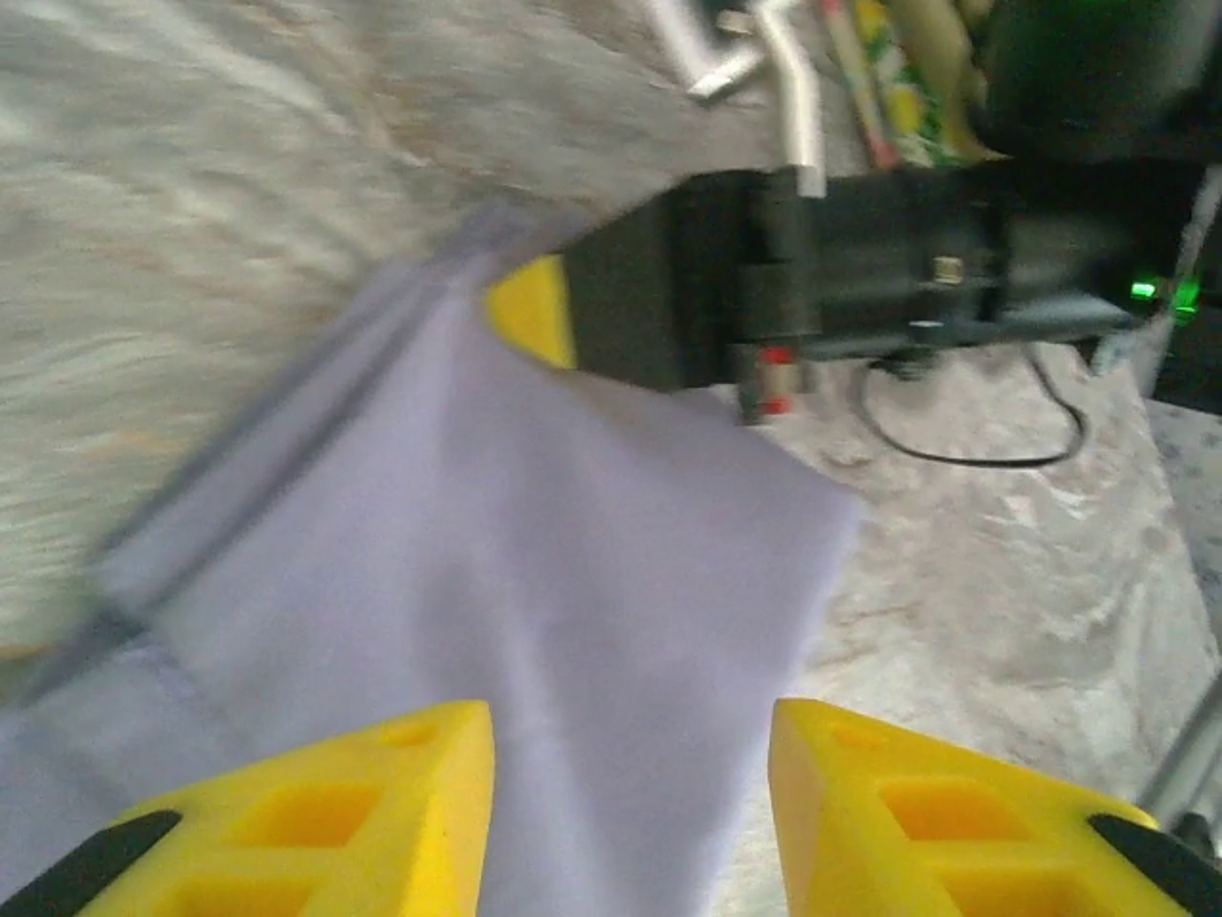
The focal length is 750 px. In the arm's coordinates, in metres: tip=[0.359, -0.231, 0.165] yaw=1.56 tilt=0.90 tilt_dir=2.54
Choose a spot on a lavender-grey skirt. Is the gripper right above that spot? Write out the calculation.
Lavender-grey skirt: pixel (573, 574)
Going straight down, the gripper lands at: (336, 694)
Error right in the image ≈ 0.070 m
Error up in the image ≈ 0.037 m
Image right, in the arm's axes = (cos(yaw), sin(yaw)) = (cos(1.56), sin(1.56)) = (0.011, 1.000)
Image up, in the arm's axes = (-sin(yaw), cos(yaw)) = (-1.000, 0.011)
Move = error right × image right + error up × image up = 0.070 × (0.011, 1.000) + 0.037 × (-1.000, 0.011) = (-0.036, 0.070) m
New position = tip + move = (0.359, -0.231) + (-0.036, 0.070) = (0.323, -0.161) m
Length of the move = √((-0.036)² + 0.070²) = 0.079 m
Lined up (within 0.02 m)? 0.079 ≥ 0.02, so no
